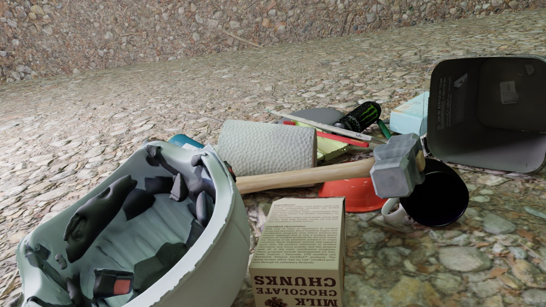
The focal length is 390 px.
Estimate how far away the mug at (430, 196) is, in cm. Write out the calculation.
Endpoints: (454, 170), (419, 223)
Physical size ≈ 9.4 cm
Size in pixels = sqrt((454 - 419)^2 + (223 - 170)^2) = 64 px
Distance = focal length * physical size / size in pixels = 390 * 9.4 / 64 = 57.3 cm
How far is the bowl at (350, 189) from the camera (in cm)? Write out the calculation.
Endpoints: (318, 191), (386, 200)
Physical size ≈ 11.4 cm
Size in pixels = sqrt((386 - 318)^2 + (200 - 191)^2) = 69 px
Distance = focal length * physical size / size in pixels = 390 * 11.4 / 69 = 64.4 cm
